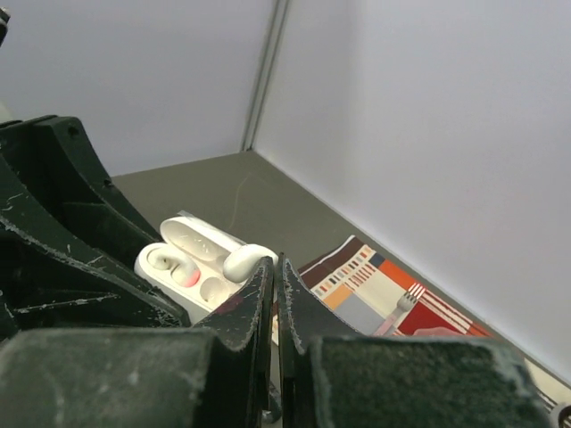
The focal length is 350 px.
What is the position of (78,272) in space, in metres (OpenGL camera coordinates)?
(-0.094, -0.025, -0.157)

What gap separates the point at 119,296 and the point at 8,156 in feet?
0.271

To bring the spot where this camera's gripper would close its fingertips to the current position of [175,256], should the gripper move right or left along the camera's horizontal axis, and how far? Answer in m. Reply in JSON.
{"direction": "left", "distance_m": 0.051}

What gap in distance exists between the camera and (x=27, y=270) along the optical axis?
0.526ft

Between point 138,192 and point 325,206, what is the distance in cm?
40.7

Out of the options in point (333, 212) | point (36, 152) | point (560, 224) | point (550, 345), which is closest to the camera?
point (36, 152)

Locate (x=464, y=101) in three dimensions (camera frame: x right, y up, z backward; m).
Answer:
(0.314, 0.203, -0.608)

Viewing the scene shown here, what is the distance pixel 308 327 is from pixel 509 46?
654mm

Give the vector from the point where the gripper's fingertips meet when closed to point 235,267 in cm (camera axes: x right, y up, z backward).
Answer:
(-1.7, -0.1, 0.3)

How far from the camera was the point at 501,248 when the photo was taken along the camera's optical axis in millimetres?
630

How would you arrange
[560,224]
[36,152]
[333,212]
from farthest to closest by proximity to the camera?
[333,212]
[560,224]
[36,152]

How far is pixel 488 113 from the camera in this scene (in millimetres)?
590

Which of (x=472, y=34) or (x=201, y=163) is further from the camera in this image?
(x=201, y=163)

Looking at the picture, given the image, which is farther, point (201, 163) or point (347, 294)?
point (201, 163)

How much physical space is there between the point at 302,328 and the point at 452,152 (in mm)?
659

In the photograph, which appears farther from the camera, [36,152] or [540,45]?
[540,45]

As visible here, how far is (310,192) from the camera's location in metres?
0.856

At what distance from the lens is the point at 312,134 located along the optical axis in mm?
839

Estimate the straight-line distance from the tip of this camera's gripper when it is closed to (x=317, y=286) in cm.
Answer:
46.8

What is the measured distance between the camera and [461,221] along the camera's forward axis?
66.5cm

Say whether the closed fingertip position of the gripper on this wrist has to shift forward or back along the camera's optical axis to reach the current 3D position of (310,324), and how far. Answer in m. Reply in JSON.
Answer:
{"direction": "back", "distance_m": 0.069}

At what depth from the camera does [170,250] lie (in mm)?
174

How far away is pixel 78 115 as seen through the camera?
2.027 ft

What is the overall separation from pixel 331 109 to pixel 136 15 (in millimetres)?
422

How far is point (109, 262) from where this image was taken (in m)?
0.165

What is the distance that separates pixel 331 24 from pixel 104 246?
2.336 feet

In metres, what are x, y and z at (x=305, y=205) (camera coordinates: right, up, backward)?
(0.046, 0.026, -0.805)
